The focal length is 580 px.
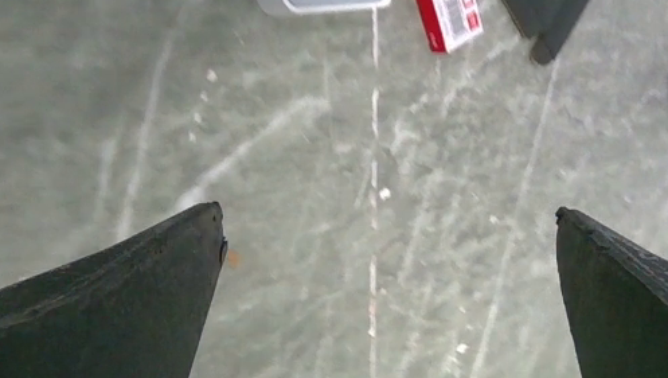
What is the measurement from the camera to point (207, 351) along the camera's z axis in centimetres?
29.6

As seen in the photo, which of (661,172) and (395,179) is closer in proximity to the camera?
(395,179)

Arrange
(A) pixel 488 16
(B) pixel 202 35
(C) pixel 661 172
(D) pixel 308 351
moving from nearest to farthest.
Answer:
1. (B) pixel 202 35
2. (D) pixel 308 351
3. (A) pixel 488 16
4. (C) pixel 661 172

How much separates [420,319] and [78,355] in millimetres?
313

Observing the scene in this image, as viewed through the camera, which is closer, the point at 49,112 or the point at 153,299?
the point at 153,299

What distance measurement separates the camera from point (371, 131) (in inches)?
13.38

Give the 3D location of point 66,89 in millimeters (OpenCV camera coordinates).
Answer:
(-105, -40, 242)

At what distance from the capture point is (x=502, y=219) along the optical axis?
42.8 cm

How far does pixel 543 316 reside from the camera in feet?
1.57

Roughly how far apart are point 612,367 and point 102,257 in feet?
0.32

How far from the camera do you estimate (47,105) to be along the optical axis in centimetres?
23.9

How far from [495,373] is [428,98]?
0.743ft

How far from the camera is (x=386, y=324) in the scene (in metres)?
0.37

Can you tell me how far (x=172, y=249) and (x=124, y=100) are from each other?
0.487 ft

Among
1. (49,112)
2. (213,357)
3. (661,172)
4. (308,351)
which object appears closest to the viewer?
(49,112)

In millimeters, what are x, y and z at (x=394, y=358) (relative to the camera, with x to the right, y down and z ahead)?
(40, 108, 376)

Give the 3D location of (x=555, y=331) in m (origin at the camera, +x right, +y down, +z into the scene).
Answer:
(0.195, 0.125, 0.496)

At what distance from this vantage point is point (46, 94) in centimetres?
23.8

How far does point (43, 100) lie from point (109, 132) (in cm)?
2.7

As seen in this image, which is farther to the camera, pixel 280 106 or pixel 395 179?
pixel 395 179

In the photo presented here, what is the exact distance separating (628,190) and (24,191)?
20.55 inches

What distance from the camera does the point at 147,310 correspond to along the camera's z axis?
0.12 metres

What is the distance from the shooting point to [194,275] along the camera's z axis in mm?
140
